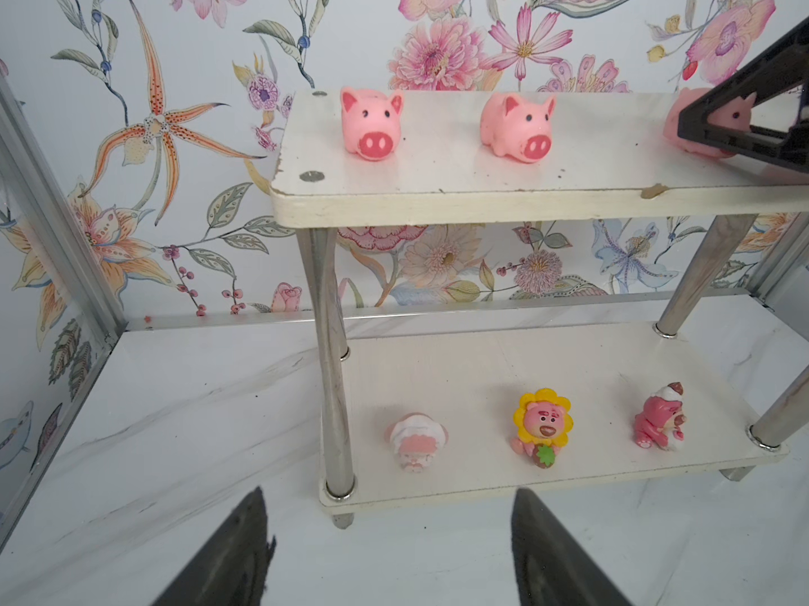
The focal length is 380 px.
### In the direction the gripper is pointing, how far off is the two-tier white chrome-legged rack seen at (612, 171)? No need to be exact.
about 0.14m

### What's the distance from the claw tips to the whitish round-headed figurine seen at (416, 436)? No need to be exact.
about 0.25m

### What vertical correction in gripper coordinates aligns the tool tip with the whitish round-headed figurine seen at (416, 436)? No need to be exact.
down 0.17m

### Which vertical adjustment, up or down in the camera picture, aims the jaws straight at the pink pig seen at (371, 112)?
up

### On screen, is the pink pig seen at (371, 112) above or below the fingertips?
above

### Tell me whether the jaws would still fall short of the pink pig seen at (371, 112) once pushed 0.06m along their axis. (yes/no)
yes

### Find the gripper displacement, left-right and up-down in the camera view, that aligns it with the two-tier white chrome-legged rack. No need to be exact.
right 0.12m / up 0.05m

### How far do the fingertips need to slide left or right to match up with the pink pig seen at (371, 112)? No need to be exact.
left 0.01m

